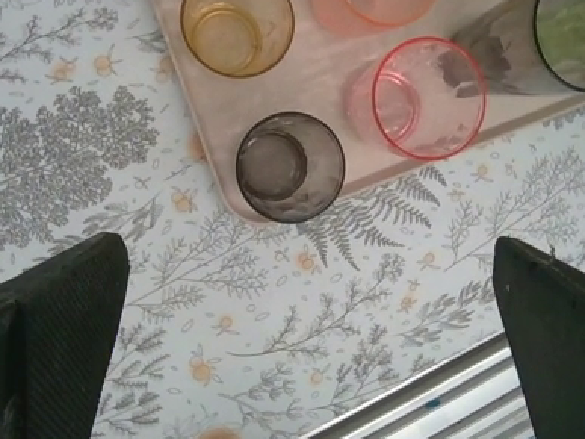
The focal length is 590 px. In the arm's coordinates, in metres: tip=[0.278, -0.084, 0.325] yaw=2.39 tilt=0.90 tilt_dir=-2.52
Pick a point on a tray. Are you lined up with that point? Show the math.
Tray: at (209, 99)
Spot straight below the gripper: (213, 198)
Error right in the image: about -0.004 m
Error up in the image: about 0.076 m
Image right, in the arm's axes = (cos(yaw), sin(yaw)) = (cos(2.39), sin(2.39)) = (-0.731, 0.683)
Image up, in the arm's axes = (-sin(yaw), cos(yaw)) = (-0.683, -0.731)
Move = error right * image right + error up * image up = -0.004 * (-0.731, 0.683) + 0.076 * (-0.683, -0.731) = (-0.049, -0.058) m
Goal = tip + move = (0.278, -0.084) + (-0.049, -0.058) = (0.229, -0.142) m
Distance to move = sqrt((-0.049)^2 + (-0.058)^2) = 0.076 m
Lined up (within 0.02 m)? 0.076 >= 0.02, so no
